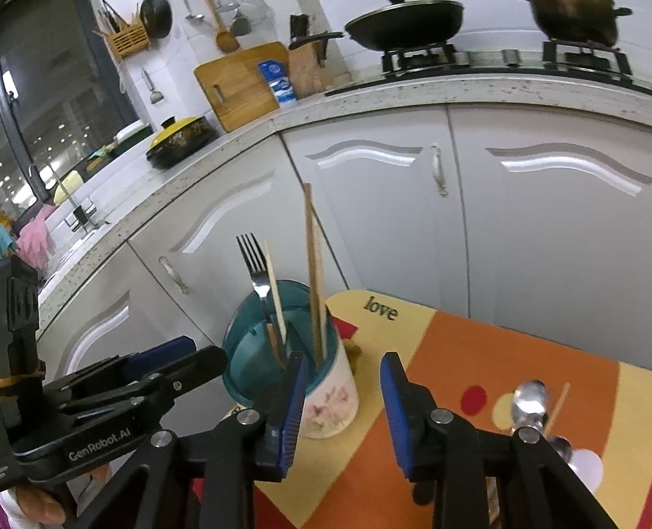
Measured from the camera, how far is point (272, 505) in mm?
237

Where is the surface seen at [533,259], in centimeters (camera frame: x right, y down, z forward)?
(42.5, -2.0, 49.3)

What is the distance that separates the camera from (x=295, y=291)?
287 millimetres

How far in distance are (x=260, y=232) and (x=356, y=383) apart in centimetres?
52.7

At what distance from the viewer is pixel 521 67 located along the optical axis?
1.135 ft

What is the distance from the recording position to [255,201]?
0.727 meters

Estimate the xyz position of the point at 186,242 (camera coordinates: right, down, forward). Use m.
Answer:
(-0.316, -0.053, 0.610)

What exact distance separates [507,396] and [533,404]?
3.5 cm

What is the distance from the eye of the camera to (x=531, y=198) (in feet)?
1.389

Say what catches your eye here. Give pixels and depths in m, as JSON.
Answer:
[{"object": "loose chopstick", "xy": [561, 400], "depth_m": 0.196}, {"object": "fork", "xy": [253, 259], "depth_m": 0.285}, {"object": "cutting board", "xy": [240, 83], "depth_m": 0.868}]

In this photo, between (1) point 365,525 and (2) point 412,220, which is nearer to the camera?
(1) point 365,525

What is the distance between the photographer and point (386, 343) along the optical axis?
0.364m

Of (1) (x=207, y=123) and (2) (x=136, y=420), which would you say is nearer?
(2) (x=136, y=420)

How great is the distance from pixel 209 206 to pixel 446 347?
0.571 metres

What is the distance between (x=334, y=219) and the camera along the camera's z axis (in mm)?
852

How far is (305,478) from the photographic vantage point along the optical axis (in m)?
0.256

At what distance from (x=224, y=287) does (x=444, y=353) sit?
558 mm

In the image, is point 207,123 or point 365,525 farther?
point 207,123
